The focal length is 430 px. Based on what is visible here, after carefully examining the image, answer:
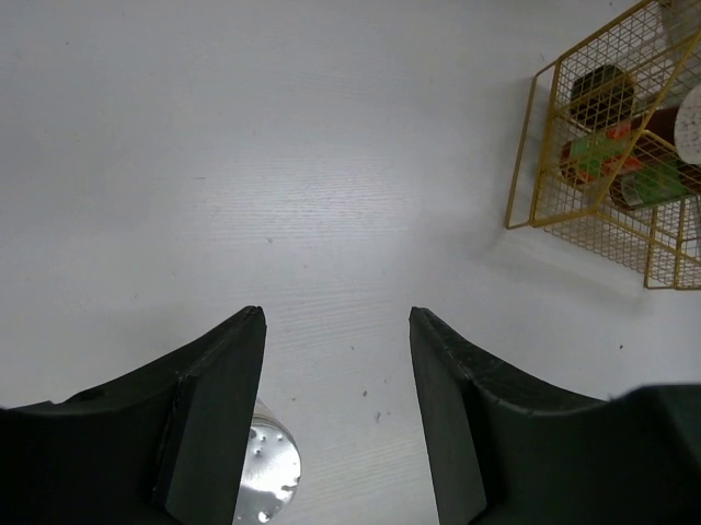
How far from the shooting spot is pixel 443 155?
0.481 m

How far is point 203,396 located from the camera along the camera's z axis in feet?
0.294

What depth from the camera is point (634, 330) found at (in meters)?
0.572

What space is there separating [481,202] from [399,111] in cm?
14.0

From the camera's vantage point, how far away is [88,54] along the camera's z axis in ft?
1.168

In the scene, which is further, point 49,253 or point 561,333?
point 561,333

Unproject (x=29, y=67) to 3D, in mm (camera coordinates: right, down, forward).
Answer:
(-260, -161, 339)

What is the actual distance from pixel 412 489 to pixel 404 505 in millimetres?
17

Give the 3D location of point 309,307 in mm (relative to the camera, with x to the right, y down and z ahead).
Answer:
(-42, 38, 409)

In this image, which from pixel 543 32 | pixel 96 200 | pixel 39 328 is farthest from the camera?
pixel 543 32

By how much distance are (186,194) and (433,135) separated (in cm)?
27.1

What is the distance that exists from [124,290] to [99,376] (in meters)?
0.071

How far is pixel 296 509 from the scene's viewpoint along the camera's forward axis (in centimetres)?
38.8

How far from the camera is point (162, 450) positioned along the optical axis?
0.071 metres

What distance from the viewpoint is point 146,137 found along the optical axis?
0.368 meters

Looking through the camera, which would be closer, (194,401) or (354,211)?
(194,401)

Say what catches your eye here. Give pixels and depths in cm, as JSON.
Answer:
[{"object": "black-knobbed jar", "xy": [601, 92], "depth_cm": 46.1}]

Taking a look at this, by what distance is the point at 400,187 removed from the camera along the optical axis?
1.499 ft
